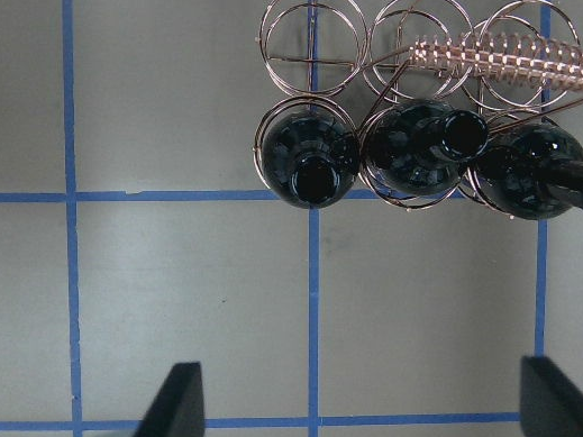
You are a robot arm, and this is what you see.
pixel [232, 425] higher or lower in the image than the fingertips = lower
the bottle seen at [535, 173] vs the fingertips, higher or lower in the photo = higher
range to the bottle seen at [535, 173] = 34.7 centimetres
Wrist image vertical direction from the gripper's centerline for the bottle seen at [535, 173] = up
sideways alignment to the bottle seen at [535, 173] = right 13.2 centimetres
